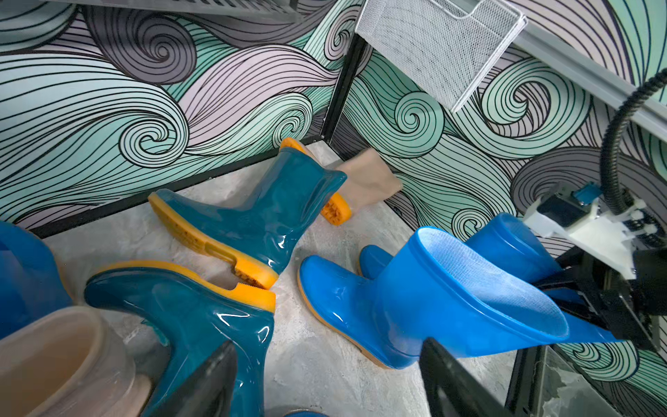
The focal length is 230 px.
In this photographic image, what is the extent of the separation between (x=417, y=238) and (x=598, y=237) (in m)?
0.167

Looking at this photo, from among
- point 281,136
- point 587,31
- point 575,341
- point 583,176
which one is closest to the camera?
point 575,341

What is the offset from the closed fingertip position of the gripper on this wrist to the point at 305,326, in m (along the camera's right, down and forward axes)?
(-0.043, 0.137, 0.319)

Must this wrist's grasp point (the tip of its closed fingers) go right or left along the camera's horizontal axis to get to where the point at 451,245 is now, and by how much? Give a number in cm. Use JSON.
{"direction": "right", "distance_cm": 12.3}

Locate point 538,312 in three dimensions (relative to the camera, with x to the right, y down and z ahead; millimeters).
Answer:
(213, 95, 237)

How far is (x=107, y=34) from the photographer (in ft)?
0.976

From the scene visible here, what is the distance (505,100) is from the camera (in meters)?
0.464

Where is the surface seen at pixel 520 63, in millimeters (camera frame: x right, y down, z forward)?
(351, -256, 427)

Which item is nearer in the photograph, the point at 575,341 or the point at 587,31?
the point at 575,341

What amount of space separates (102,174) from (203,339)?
0.330 metres

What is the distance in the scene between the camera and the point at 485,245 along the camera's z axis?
0.310m

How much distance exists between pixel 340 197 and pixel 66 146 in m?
0.457

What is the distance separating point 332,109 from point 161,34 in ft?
1.524

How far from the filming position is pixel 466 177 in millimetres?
574

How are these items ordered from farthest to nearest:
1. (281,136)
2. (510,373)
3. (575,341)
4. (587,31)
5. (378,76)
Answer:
(281,136) > (378,76) > (510,373) > (587,31) > (575,341)

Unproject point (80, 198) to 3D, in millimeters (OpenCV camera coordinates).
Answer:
(-426, -24, 400)

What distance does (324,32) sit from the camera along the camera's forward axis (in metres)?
0.521

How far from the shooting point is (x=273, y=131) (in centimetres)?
62.4

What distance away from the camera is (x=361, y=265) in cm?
49.5

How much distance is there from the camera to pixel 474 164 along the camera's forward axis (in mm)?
551

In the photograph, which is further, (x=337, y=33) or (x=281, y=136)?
(x=281, y=136)

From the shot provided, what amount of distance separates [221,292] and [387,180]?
50.9cm

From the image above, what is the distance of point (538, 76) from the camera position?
1.375 ft

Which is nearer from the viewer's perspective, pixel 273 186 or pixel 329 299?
pixel 329 299

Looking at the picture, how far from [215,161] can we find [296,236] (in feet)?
0.936

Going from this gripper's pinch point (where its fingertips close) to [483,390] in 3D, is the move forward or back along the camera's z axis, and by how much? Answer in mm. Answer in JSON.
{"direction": "back", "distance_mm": 28}

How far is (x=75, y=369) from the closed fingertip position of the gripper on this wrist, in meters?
0.134
